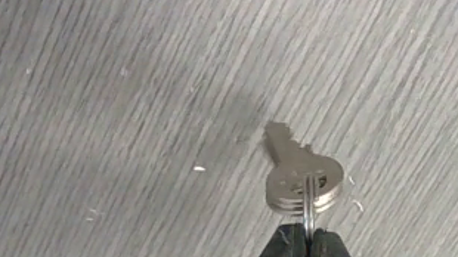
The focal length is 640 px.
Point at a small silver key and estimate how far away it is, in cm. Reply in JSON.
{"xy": [299, 164], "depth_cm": 16.9}
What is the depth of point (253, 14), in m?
0.174
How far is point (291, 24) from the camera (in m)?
0.179
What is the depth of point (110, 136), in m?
0.177
